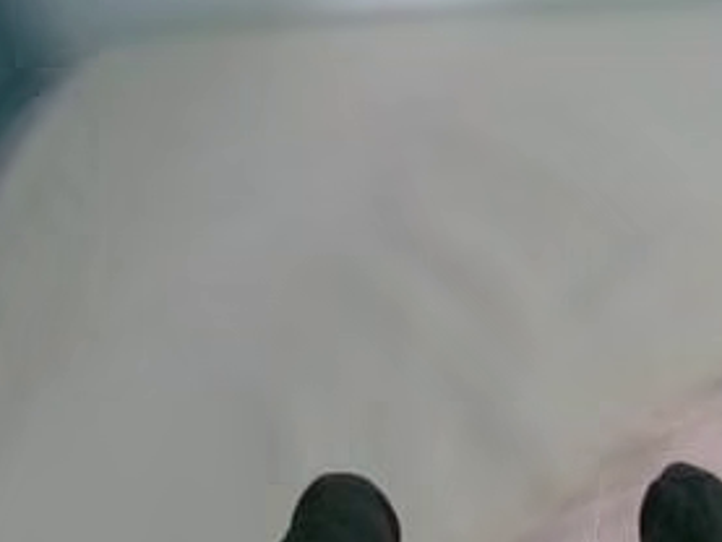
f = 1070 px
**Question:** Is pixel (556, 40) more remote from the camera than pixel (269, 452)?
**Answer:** Yes.

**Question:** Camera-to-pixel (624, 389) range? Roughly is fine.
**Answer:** 627 millimetres.

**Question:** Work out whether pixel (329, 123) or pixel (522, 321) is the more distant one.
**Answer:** Pixel (329, 123).

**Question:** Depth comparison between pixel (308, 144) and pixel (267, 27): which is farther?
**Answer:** Pixel (267, 27).

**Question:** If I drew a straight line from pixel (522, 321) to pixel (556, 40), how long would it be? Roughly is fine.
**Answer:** 354 millimetres.

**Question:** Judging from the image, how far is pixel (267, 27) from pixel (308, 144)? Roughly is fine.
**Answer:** 207 millimetres.

